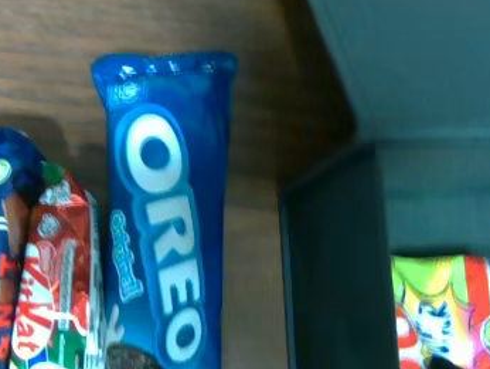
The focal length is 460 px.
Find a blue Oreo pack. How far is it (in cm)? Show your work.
Location: (167, 91)
Edges: (104, 263), (221, 261)
Size in the image = √((221 − 104)² + (263 − 261)²) = 117 px
Physical size ≈ 4.2 cm
Depth = focal length × physical size / size in the image = 460 × 4.2 / 117 = 16.5 cm
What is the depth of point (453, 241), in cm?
21.1
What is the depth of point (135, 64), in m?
0.179
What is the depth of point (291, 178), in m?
0.209
